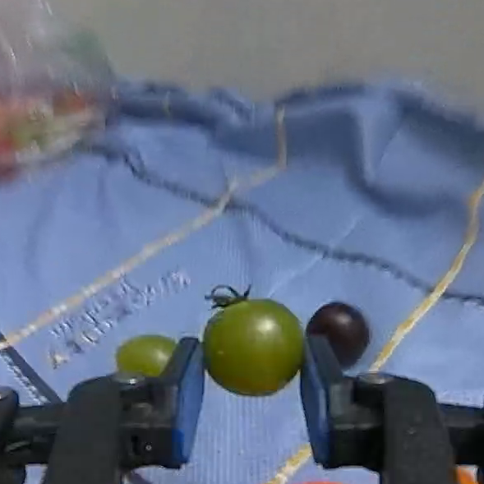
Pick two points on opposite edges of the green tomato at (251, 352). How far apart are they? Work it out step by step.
Real size: about 2.3 cm
Endpoints: (248, 394), (257, 299)
Apparent size = sqrt((257 - 248)^2 + (394 - 299)^2) = 95 px
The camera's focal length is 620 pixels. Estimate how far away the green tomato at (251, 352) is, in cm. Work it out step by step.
Depth = focal length * real size / apparent size = 620 * 2.3 / 95 = 15.0 cm
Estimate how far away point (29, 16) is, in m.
0.446
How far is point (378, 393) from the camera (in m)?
0.100
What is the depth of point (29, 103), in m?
0.467
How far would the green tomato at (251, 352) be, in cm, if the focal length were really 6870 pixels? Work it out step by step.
Depth = focal length * real size / apparent size = 6870 * 2.3 / 95 = 166.3 cm
